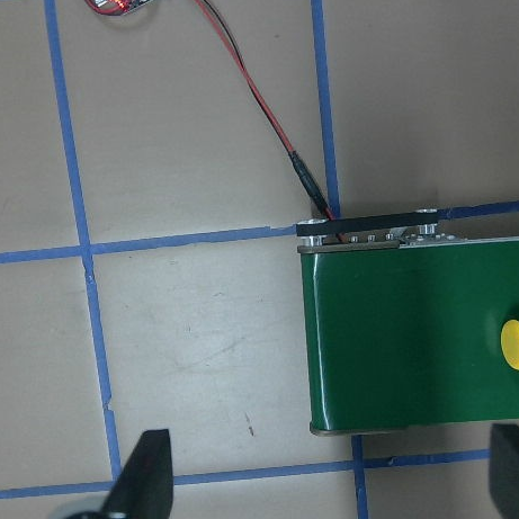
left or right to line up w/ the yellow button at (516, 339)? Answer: right
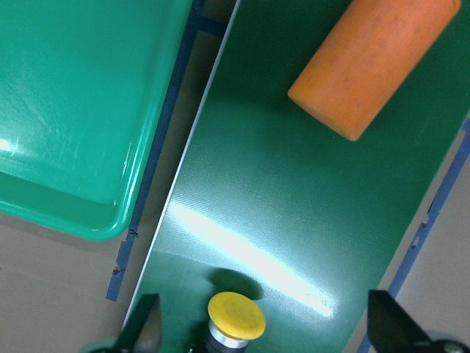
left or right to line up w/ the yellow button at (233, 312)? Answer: left
